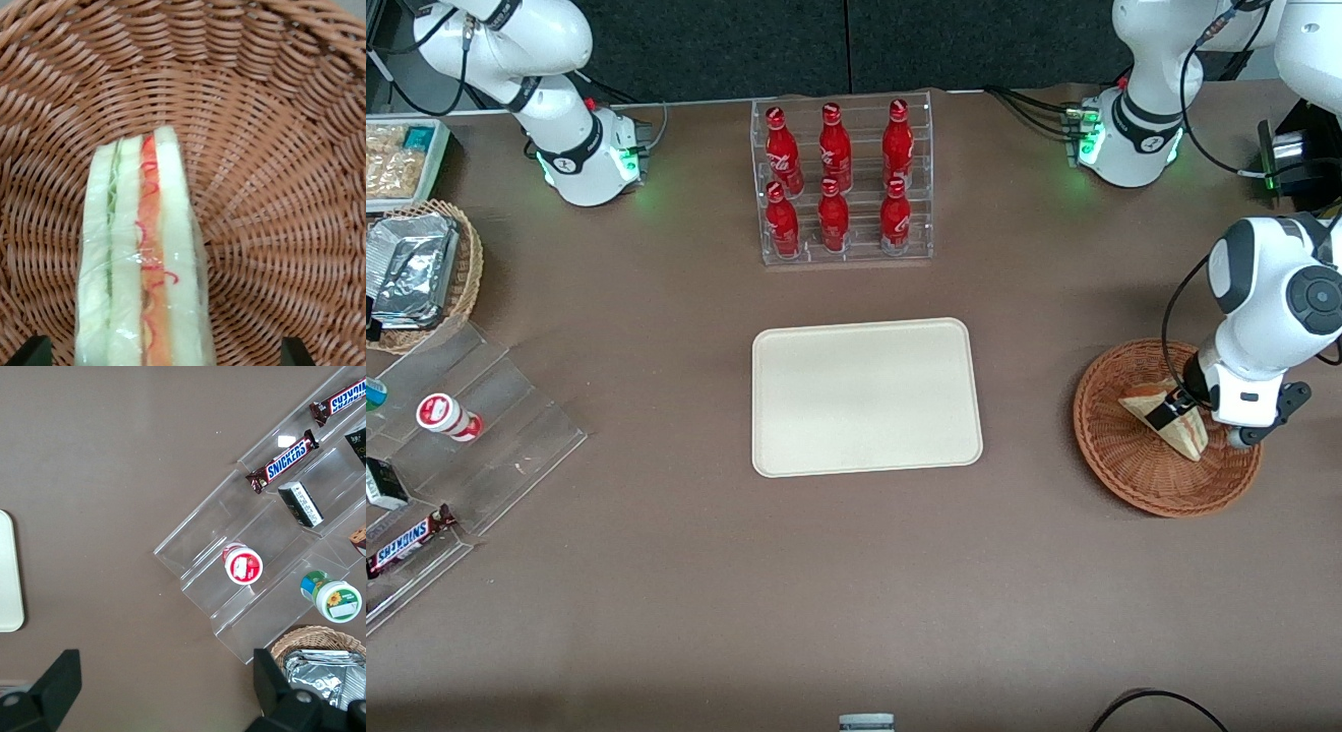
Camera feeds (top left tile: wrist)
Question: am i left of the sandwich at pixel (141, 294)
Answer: No.

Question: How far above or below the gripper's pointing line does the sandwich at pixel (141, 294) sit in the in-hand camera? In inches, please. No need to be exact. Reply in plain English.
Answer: In the wrist camera image, the vertical offset of the sandwich at pixel (141, 294) from the gripper's pointing line is 1 inch up.

